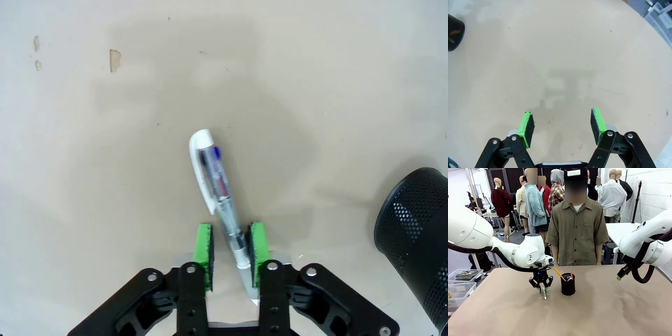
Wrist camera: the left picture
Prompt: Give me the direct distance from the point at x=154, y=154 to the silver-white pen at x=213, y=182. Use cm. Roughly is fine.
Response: 4 cm

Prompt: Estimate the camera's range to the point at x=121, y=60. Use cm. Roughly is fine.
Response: 12 cm

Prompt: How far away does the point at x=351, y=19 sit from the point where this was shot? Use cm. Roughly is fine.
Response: 11 cm

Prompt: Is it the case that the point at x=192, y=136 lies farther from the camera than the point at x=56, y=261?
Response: no

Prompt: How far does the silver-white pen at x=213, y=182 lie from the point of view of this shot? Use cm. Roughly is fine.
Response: 14 cm

